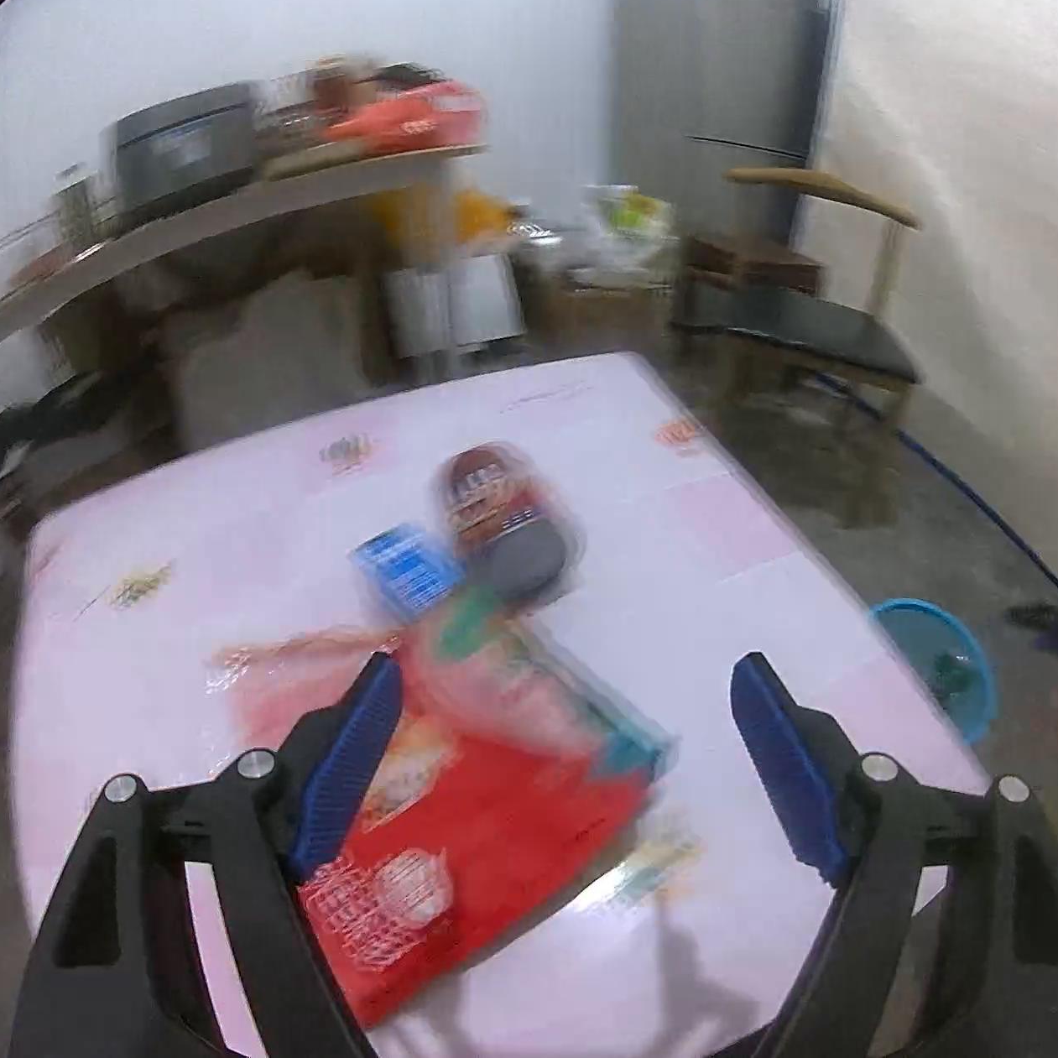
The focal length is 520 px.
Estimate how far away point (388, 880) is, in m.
0.178
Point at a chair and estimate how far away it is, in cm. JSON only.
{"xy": [803, 303], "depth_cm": 98.8}
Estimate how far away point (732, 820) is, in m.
0.221
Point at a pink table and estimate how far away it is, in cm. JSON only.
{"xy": [226, 572], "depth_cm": 33.9}
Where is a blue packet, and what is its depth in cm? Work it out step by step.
Location: (406, 567)
Edges: (374, 590), (443, 546)
Size in pixels = sqrt((443 - 374)^2 + (590 - 546)^2) = 82 px
Real size ≈ 4.8 cm
Distance = focal length * real size / size in pixels = 520 * 4.8 / 82 = 30.4 cm
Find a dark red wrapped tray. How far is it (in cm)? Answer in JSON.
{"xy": [497, 522], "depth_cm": 29.6}
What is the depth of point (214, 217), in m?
0.505
